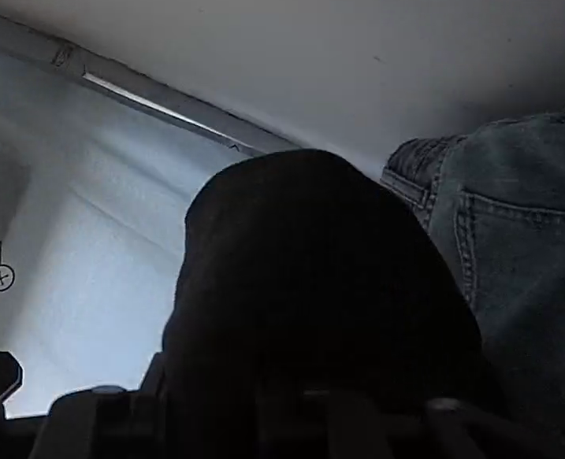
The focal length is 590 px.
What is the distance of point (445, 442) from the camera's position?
8.0 cm

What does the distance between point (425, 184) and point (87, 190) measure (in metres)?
0.337

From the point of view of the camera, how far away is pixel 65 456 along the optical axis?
0.071m

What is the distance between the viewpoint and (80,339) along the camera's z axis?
0.548m

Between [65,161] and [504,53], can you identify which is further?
[65,161]

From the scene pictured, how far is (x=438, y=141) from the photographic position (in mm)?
403

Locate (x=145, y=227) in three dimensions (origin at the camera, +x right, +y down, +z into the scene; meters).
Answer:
(-0.135, -0.002, 0.569)

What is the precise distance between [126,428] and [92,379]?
49.8 cm

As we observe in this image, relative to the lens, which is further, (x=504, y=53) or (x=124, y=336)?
(x=124, y=336)

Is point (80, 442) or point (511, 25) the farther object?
point (511, 25)

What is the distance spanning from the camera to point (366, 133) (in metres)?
0.519

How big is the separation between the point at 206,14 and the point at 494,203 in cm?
24.9

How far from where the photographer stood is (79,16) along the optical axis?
1.614ft

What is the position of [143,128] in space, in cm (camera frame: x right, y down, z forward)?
(-14.0, -10.2, 57.8)

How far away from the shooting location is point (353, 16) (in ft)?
1.127

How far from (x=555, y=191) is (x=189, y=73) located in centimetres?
37.7

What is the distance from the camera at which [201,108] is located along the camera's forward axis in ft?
1.970

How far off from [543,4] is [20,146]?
1.594 feet

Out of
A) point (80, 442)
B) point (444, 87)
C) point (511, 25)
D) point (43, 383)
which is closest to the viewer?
point (80, 442)

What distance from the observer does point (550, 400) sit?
248 millimetres

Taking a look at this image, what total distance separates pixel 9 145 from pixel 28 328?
0.185 meters

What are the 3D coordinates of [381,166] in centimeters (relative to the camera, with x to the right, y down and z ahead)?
(10.0, -6.2, 57.9)

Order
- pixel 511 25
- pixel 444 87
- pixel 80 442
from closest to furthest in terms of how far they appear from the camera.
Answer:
pixel 80 442 < pixel 511 25 < pixel 444 87
